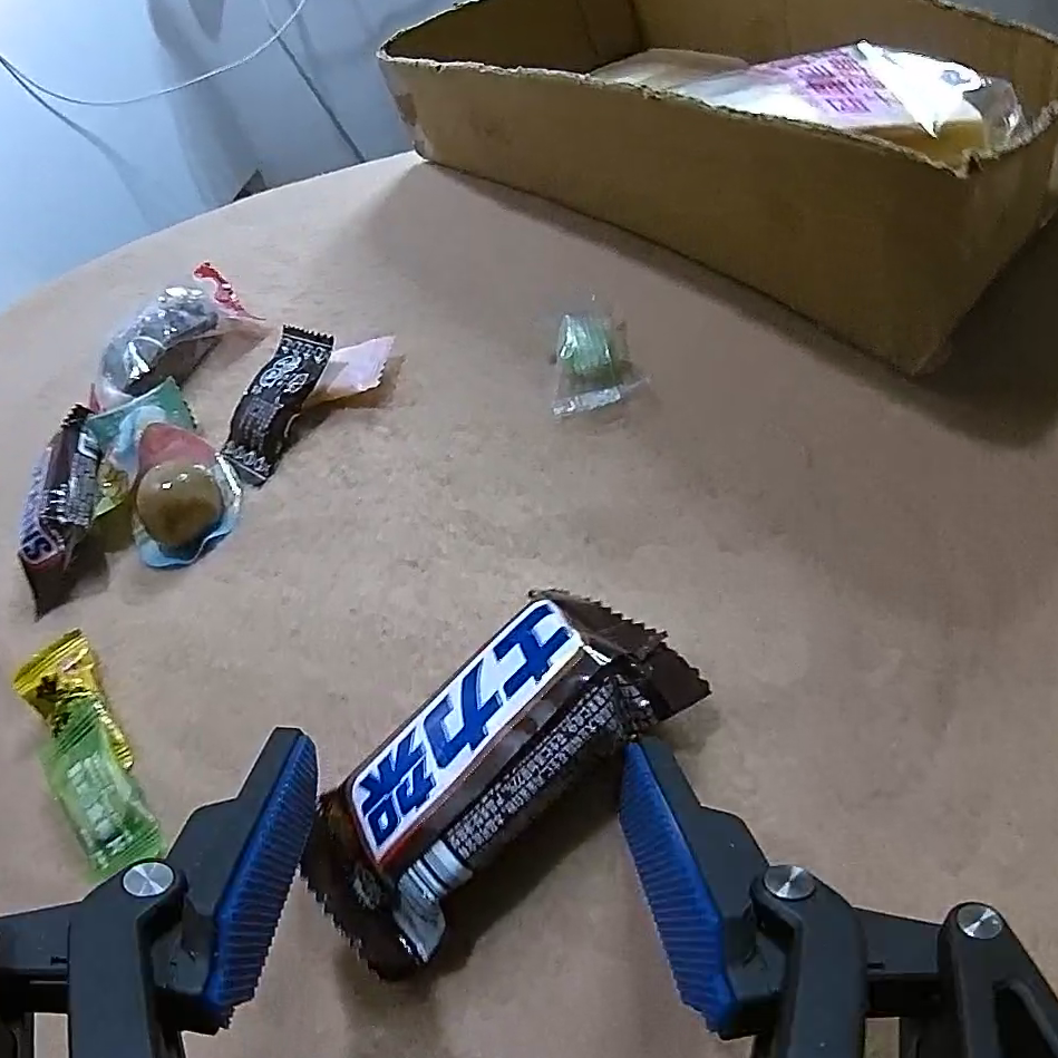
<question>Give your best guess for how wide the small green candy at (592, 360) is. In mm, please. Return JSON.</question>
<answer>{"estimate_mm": 22}</answer>
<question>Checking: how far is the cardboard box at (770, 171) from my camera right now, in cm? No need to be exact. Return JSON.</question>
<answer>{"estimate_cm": 13}</answer>
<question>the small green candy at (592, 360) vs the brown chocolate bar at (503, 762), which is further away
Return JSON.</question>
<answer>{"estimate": "small green candy"}</answer>
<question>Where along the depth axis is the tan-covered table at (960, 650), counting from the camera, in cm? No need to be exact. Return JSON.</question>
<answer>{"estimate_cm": 11}</answer>
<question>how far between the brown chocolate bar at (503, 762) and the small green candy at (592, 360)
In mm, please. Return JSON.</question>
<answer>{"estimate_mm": 111}</answer>
